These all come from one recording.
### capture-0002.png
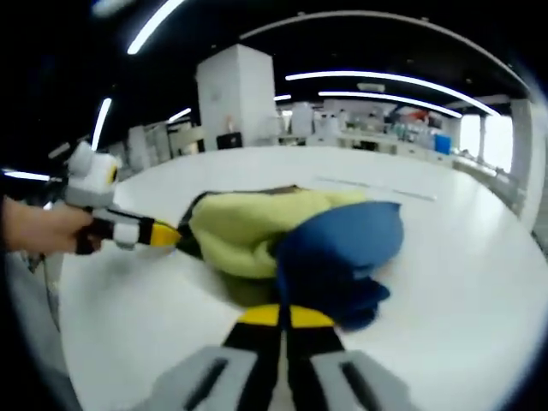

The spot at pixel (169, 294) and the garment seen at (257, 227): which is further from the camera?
the spot at pixel (169, 294)
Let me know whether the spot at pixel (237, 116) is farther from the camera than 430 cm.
no
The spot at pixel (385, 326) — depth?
10.4 cm
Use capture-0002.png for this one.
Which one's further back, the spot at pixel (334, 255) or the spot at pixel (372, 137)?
the spot at pixel (372, 137)
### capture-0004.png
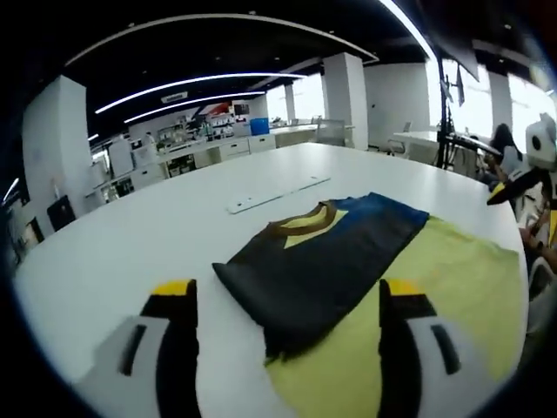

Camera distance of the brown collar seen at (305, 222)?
31.3 cm
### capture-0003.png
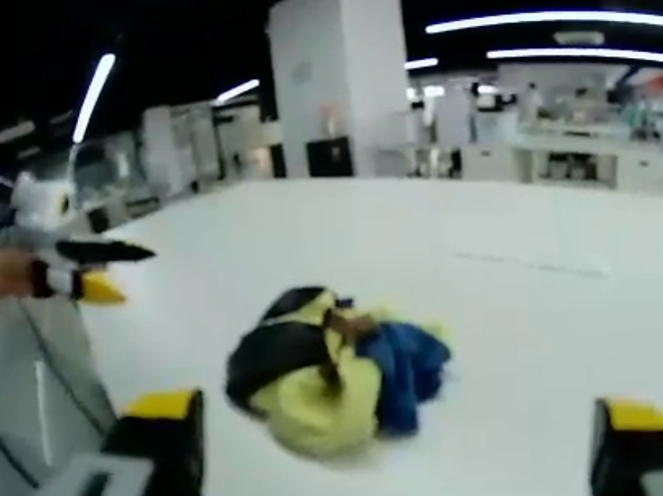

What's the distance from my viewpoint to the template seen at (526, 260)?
51.3 cm
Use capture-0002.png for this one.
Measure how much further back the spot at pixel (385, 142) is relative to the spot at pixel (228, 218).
172.6 cm
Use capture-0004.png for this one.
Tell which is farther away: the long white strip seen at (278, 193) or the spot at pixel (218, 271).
the long white strip seen at (278, 193)
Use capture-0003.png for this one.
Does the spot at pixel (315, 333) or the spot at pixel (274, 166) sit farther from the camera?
the spot at pixel (274, 166)
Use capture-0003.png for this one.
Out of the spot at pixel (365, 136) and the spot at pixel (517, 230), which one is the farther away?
the spot at pixel (365, 136)
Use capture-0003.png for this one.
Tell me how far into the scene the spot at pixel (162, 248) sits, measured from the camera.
96.8 cm
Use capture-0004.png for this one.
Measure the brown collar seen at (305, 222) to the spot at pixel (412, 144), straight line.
231.9 cm
